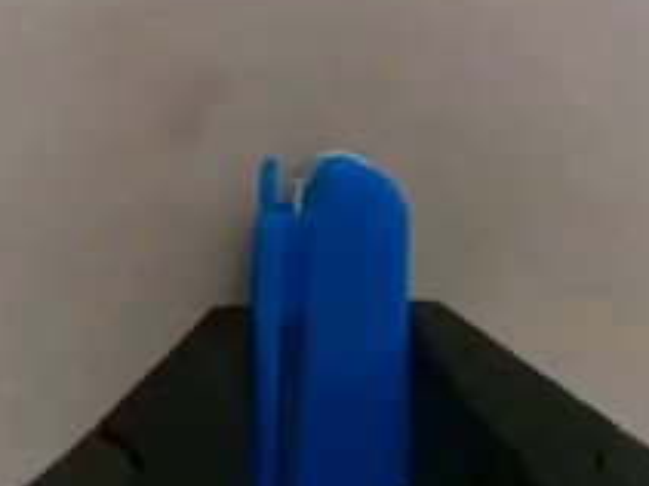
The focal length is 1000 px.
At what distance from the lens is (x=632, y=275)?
121 millimetres

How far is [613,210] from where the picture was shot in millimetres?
119

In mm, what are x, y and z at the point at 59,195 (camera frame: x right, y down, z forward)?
(-30, -5, 111)

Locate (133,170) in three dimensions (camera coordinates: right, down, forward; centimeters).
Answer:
(-2.2, -0.8, 11.2)

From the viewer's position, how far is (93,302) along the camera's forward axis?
113 millimetres

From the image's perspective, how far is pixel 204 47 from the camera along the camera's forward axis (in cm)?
11.1

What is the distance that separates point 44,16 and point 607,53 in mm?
64

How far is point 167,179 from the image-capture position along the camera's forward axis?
0.112m

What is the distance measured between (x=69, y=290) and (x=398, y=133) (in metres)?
0.042

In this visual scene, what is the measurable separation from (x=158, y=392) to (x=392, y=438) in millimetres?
25

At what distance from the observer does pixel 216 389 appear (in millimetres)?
84

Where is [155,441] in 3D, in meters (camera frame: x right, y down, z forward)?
(-0.013, 0.015, 0.074)

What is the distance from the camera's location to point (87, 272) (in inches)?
4.43

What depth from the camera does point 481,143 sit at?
116mm

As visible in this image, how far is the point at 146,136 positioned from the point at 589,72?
51 millimetres

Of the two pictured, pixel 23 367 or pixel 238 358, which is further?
pixel 23 367

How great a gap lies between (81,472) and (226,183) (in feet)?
0.165

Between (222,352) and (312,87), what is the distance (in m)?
0.036

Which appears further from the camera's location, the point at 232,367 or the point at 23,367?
the point at 23,367

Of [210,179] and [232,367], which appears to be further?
[210,179]

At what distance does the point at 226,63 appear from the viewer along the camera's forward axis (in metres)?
0.112
